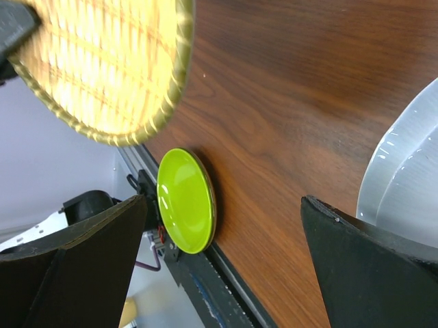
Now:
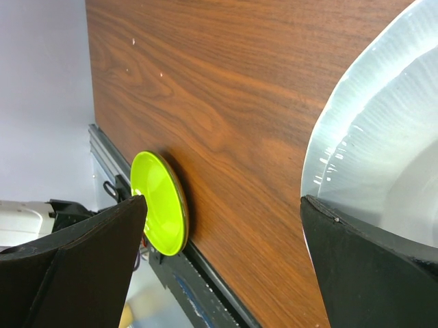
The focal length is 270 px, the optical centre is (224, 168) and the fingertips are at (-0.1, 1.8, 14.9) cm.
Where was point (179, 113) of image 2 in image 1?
[219, 114]
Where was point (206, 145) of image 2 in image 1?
[244, 148]
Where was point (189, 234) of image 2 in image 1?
[215, 234]
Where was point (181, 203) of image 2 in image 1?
[212, 203]
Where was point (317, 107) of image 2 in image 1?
[375, 120]
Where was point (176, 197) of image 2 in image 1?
[207, 197]
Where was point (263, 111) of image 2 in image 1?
[313, 119]
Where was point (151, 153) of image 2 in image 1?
[185, 150]
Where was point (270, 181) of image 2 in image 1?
[312, 188]
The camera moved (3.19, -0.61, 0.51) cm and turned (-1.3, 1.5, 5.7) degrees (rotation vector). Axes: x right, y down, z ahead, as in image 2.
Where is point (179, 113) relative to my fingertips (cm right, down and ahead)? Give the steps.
Match in image 1: (219, 114)
Lens distortion: small
With the camera's turn undone = (219, 114) rotated by (1.3, -1.5, -5.7) degrees = (206, 109)
Shift in x = 206 − 179 = 27 px
Pixels from centre = 206 − 224 = -18 px
Depth = (focal length × move right − pixels from centre × move ahead) ÷ shift = (270 × 3.19 − (-18) × 0.51) ÷ 27 = (861.3 − (-9.18)) ÷ 27 = 870.48 ÷ 27 = 32.2 cm
Right of the camera = (x − centre x) × depth ÷ focal length = (179 − 224) × 32.2 ÷ 270 = -5.4 cm
Down from the camera = (y − centre y) × depth ÷ focal length = (113 − 168) × 32.2 ÷ 270 = -6.6 cm
From the fingertips = (right, down, depth) − fingertips = (-5.4, -6.6, 32.2) − (-0.1, 1.8, 14.9) = (-5.3, -8.4, 17.3) cm
Between the fingers? no
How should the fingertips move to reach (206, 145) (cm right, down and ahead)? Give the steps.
Match in image 1: (244, 148)
Lens distortion: small
With the camera's turn undone = (244, 148) rotated by (1.3, -1.5, -5.7) degrees = (235, 140)
Shift in x = 235 − 206 = 29 px
Pixels from centre = 235 − 224 = 11 px
Depth = (focal length × move right − pixels from centre × move ahead) ÷ shift = (270 × 3.19 − 11 × 0.51) ÷ 29 = (861.3 − 5.61) ÷ 29 = 855.69 ÷ 29 = 29.5 cm
Right of the camera = (x − centre x) × depth ÷ focal length = (206 − 224) × 29.5 ÷ 270 = -2.0 cm
Down from the camera = (y − centre y) × depth ÷ focal length = (145 − 168) × 29.5 ÷ 270 = -2.5 cm
From the fingertips = (right, down, depth) − fingertips = (-2.0, -2.5, 29.5) − (-0.1, 1.8, 14.9) = (-1.9, -4.3, 14.6) cm
Between the fingers? no
